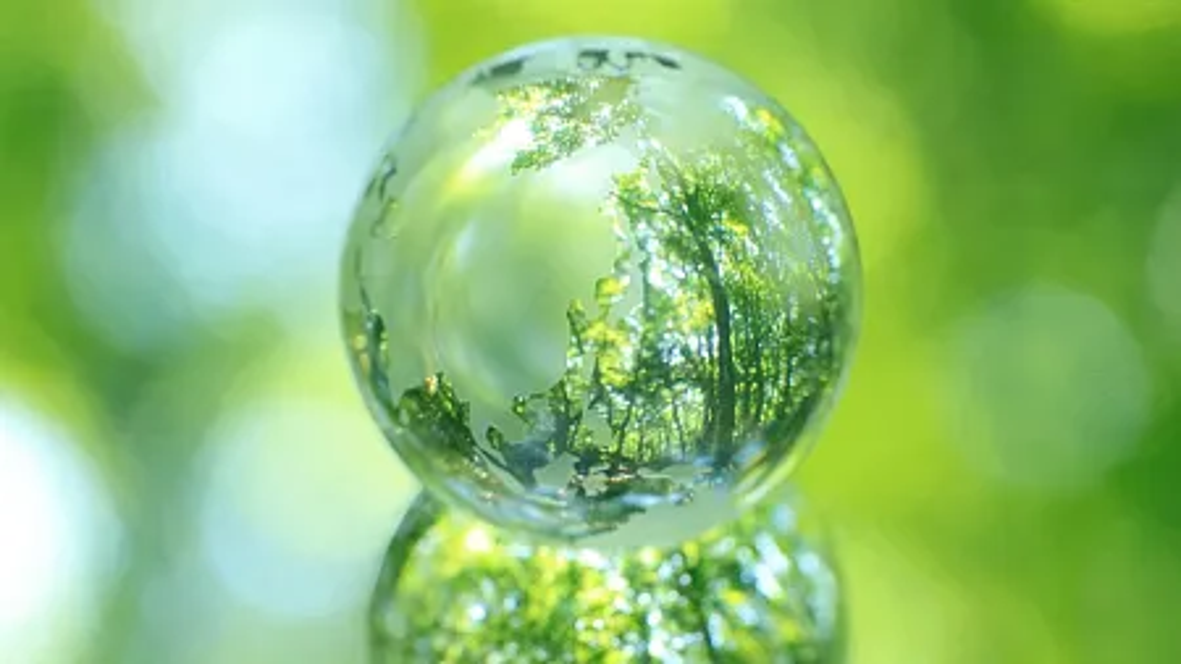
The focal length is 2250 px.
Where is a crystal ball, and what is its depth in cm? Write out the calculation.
Location: (599, 292)
Endpoints: (342, 276), (856, 308)
Apparent span = sqrt((856 - 342)^2 + (308 - 276)^2) = 515 px
True span ≈ 6.0 cm
Depth = focal length * true span / apparent span = 2250 * 6.0 / 515 = 26.2 cm
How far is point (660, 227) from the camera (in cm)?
25.8
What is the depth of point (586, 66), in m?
0.27
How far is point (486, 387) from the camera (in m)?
0.26
